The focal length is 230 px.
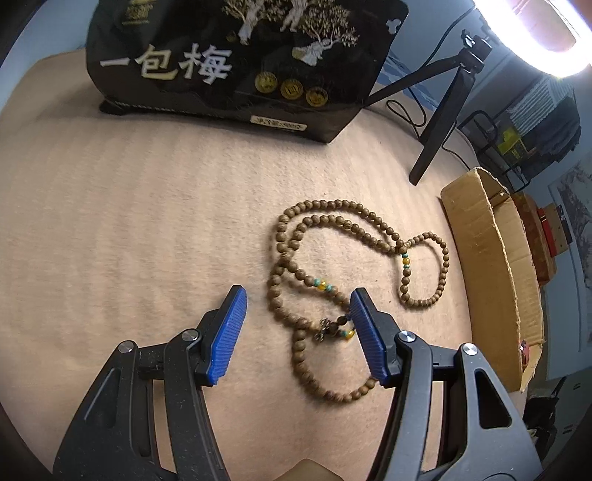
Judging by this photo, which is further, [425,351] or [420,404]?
[425,351]

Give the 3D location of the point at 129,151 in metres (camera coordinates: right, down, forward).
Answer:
(-0.122, -0.060, 0.125)

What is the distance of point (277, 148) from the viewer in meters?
0.174

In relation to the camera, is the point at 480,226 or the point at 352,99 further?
the point at 480,226

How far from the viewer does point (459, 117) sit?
1.527 metres

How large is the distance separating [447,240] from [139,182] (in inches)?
11.37

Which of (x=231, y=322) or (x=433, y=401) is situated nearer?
(x=231, y=322)

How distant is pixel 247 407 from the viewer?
94 millimetres

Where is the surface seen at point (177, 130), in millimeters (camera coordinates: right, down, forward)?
(-93, -80, 147)

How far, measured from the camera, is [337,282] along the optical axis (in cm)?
14.4

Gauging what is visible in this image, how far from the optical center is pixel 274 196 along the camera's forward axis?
15.4 centimetres

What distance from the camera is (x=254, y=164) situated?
0.160m

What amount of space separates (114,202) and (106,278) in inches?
1.91

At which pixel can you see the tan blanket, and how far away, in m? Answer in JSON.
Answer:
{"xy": [148, 222], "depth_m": 0.115}

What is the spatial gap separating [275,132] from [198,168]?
0.250 feet

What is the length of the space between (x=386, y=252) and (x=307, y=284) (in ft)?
0.255

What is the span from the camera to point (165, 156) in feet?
0.444

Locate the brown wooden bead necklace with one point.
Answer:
(309, 281)

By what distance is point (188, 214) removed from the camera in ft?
0.416
